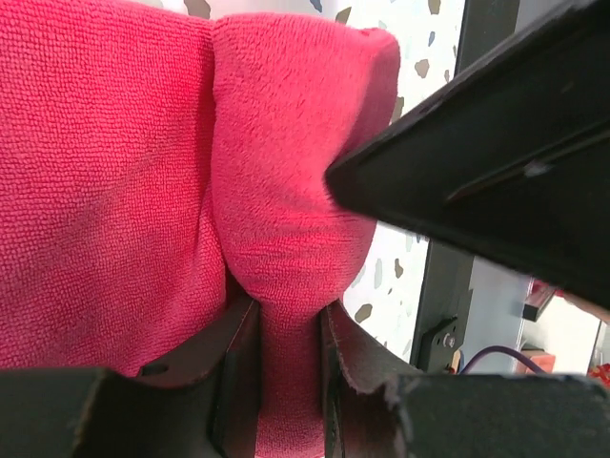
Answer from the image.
1. Tell me the depth offset from the spot at [80, 213] to the spot at [580, 327]. Answer in cm. Answer in JSON.
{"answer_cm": 169.8}
2. Determine whether the spot at [401, 233] is positioned farther from the camera than the spot at [575, 357]. Answer in JSON.
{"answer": false}
3. Pick the farther one: the spot at [43, 22] or the spot at [412, 280]. Answer in JSON.
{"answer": "spot at [412, 280]"}
4. I'd like the distance from the camera to the spot at [320, 249]. Answer in cm. Answer in JSON.
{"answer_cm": 11.4}
5. Estimate the true distance between the spot at [401, 233] and the spot at [43, 22]. Answer in cm. Answer in JSON.
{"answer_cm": 22.3}
